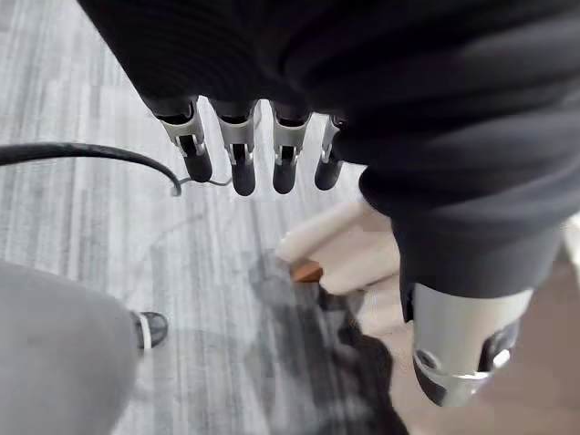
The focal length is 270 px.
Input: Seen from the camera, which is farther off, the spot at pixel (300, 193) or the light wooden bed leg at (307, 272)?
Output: The spot at pixel (300, 193).
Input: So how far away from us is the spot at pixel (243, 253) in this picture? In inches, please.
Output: 25.2 in.
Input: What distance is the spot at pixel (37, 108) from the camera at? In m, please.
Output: 0.610 m.
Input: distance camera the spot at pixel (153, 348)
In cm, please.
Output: 51.9 cm.
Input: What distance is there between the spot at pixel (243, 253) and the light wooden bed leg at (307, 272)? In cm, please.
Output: 15.6 cm.
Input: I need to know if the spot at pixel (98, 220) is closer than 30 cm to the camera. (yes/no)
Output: No.
